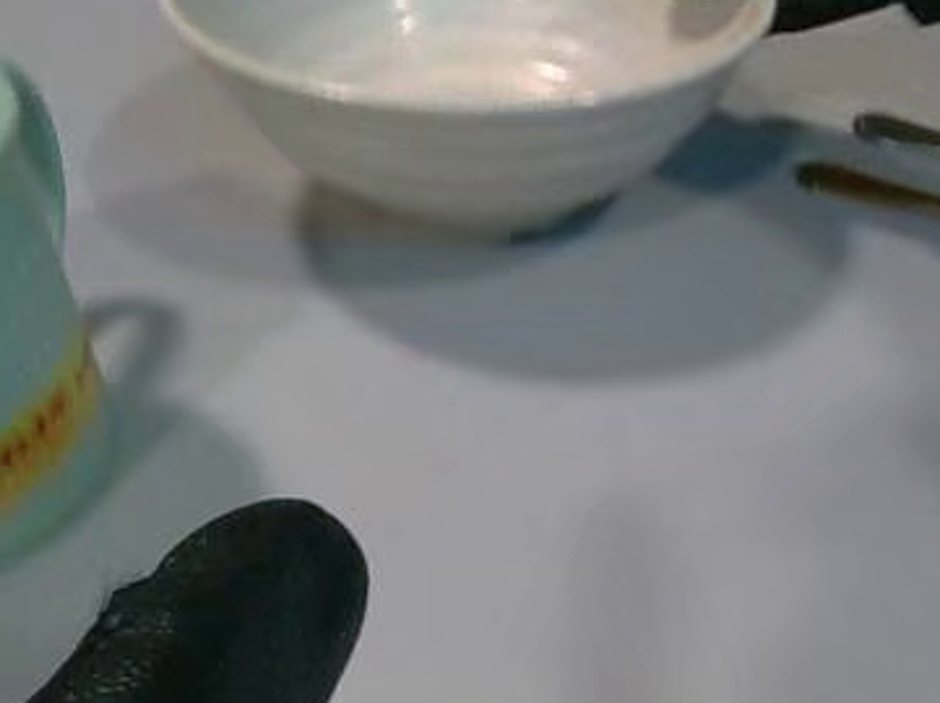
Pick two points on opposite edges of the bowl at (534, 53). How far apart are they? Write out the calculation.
Physical size ≈ 13.0 cm
Opposite edges: (171, 21), (734, 72)
Size in the image = √((734 − 171)² + (72 − 21)²) = 565 px
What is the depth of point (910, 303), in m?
0.287
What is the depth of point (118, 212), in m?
0.296
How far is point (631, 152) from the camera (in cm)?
25.7
